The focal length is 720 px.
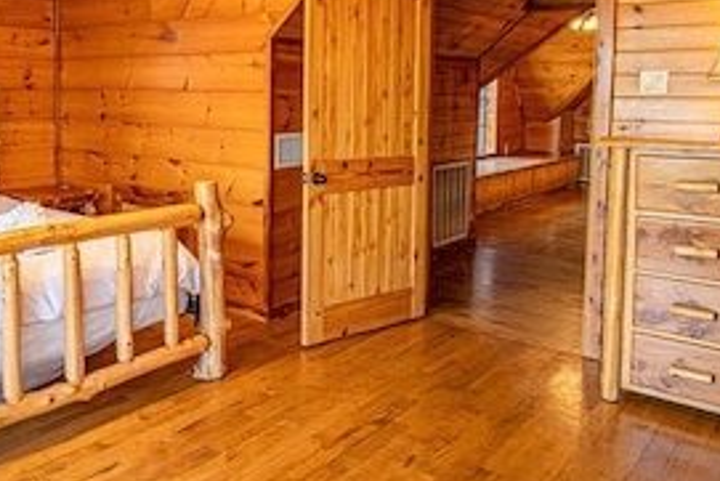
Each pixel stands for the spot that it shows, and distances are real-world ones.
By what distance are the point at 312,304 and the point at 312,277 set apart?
0.44ft

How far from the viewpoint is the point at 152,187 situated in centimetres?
444

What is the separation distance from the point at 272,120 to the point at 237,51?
443mm

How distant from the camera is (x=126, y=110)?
4453 mm

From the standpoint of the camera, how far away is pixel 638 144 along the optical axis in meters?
3.14

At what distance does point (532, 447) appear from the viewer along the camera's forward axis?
2.93 meters

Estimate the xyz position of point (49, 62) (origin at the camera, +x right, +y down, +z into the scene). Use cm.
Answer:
(-221, -126, 469)

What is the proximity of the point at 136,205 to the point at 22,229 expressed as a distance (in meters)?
2.12

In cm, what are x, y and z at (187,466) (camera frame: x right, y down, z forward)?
(-62, 77, 256)

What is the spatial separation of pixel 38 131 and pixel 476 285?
3223 mm

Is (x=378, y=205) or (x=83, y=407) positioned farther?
(x=378, y=205)

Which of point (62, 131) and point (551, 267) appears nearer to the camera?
point (62, 131)

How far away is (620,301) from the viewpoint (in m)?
3.32

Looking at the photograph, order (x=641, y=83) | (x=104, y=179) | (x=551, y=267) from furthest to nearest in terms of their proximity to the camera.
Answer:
(x=551, y=267) > (x=104, y=179) > (x=641, y=83)

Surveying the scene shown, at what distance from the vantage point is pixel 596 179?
3537 mm

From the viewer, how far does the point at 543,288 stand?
5.15 meters

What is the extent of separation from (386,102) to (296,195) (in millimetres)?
804

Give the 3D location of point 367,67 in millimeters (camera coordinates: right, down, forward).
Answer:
(23, -917, 3736)

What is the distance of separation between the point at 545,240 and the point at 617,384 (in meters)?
3.40

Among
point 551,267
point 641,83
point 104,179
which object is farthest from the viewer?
point 551,267

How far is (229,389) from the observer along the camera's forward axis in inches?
126

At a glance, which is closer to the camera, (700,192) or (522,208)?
(700,192)

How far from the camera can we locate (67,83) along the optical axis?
474cm
